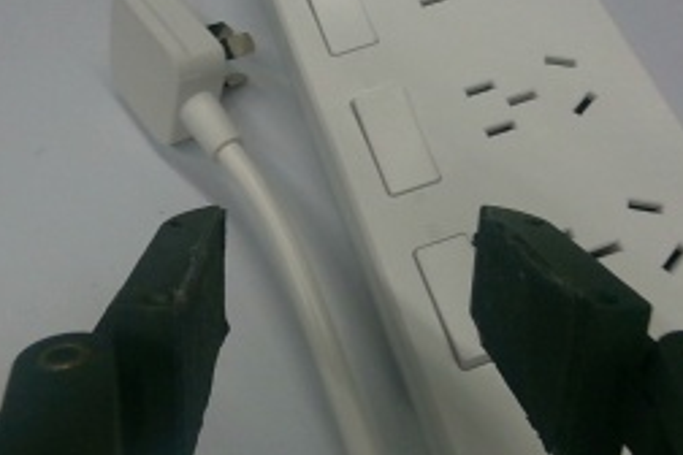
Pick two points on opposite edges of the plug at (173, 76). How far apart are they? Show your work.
Actual size ≈ 3.8 cm
Endpoints: (162, 141), (186, 7)
Size in pixels = √((186 - 162)² + (141 - 7)²) = 136 px
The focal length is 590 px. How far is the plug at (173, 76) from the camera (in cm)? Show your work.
Distance from the camera = focal length · actual size / size in pixels = 590 · 3.8 / 136 = 16.5 cm
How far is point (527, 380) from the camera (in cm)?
8.2
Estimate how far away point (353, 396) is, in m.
0.138
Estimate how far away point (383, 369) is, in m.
0.155
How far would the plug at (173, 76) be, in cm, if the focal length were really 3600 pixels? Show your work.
Distance from the camera = focal length · actual size / size in pixels = 3600 · 3.8 / 136 = 100.6 cm
